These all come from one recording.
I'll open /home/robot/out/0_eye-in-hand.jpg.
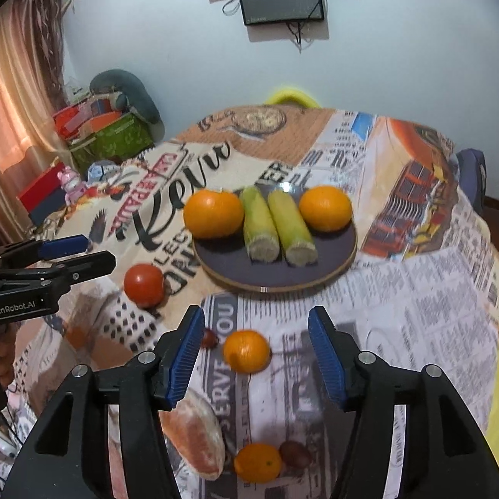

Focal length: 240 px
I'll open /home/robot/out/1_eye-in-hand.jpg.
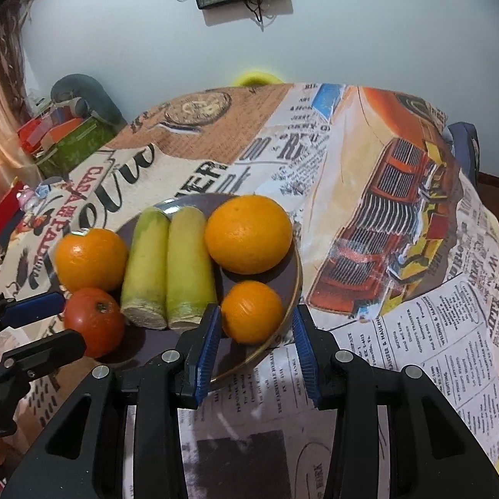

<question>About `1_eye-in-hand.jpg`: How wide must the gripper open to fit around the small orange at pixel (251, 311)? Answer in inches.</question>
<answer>1.4 inches</answer>
